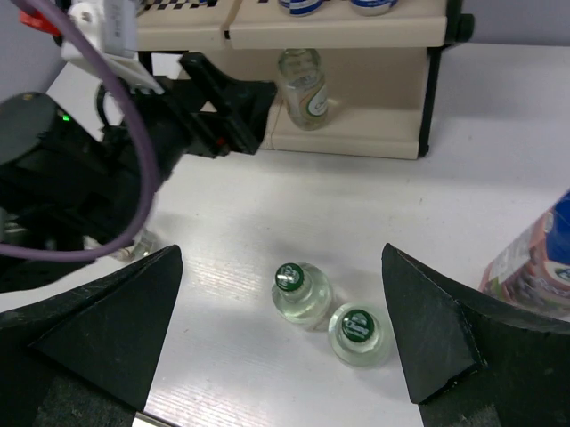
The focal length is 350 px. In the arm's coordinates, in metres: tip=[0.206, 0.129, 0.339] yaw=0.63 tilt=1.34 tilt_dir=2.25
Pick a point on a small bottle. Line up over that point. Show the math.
Small bottle: at (301, 75)
Where the gripper would land: (334, 324)
Error right in the image ~ -0.028 m
Error up in the image ~ 0.322 m
Image right, in the arm's axes = (cos(yaw), sin(yaw)) = (cos(0.63), sin(0.63)) = (0.808, 0.589)
Image up, in the arm's axes = (-sin(yaw), cos(yaw)) = (-0.589, 0.808)
Move = error right * image right + error up * image up = -0.028 * (0.808, 0.589) + 0.322 * (-0.589, 0.808) = (-0.212, 0.244) m
New position = tip + move = (0.206, 0.129) + (-0.212, 0.244) = (-0.006, 0.373) m
Length of the move = sqrt((-0.212)**2 + 0.244**2) = 0.323 m
Already lined up (within 0.02 m)? 0.323 >= 0.02, so no
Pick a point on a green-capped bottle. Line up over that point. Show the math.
Green-capped bottle: at (361, 335)
Where the gripper would land: (334, 324)
Error right in the image ~ 0.026 m
Error up in the image ~ -0.014 m
Image right, in the arm's axes = (cos(yaw), sin(yaw)) = (cos(0.63), sin(0.63)) = (0.808, 0.589)
Image up, in the arm's axes = (-sin(yaw), cos(yaw)) = (-0.589, 0.808)
Move = error right * image right + error up * image up = 0.026 * (0.808, 0.589) + (-0.014) * (-0.589, 0.808) = (0.029, 0.004) m
New position = tip + move = (0.206, 0.129) + (0.029, 0.004) = (0.235, 0.133) m
Length of the move = sqrt(0.029**2 + 0.004**2) = 0.029 m
Already lined up (within 0.02 m)? 0.029 >= 0.02, so no
